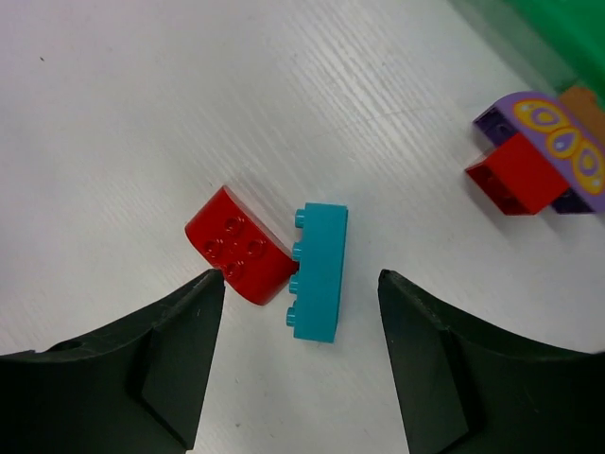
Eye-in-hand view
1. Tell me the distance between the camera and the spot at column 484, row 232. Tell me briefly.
Maybe 188 mm.
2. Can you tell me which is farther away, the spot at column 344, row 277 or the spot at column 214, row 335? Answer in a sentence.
The spot at column 344, row 277 sits farther back.
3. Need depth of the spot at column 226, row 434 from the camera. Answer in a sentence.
I'd estimate 210 mm.
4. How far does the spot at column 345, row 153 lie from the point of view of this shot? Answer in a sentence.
The depth is 198 mm.
